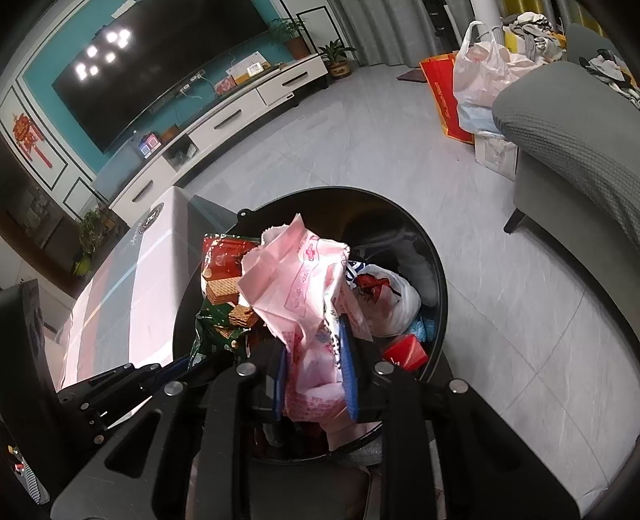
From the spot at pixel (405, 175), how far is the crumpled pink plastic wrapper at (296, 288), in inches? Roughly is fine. 32 inches
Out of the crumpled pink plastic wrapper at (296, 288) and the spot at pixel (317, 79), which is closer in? the crumpled pink plastic wrapper at (296, 288)
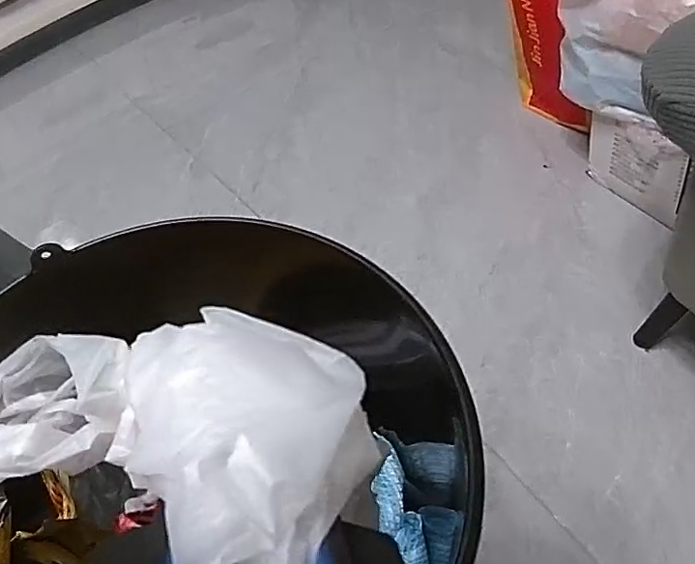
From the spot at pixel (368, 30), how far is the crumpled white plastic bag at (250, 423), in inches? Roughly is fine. 55 inches
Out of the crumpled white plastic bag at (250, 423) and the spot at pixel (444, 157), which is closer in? the crumpled white plastic bag at (250, 423)
